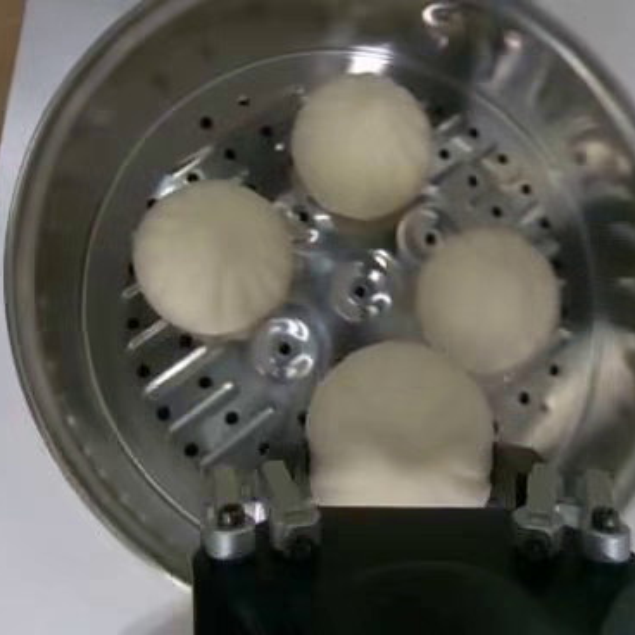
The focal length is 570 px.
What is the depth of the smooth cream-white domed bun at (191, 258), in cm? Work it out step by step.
Actual span: about 7.2 cm
Edges: (133, 258), (292, 258)
Apparent span = 292 - 133 = 159 px
Distance from the camera = focal length * actual span / apparent span = 570 * 7.2 / 159 = 25.8 cm
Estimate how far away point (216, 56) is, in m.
0.29
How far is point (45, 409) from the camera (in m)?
0.23
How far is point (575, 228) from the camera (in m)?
0.32
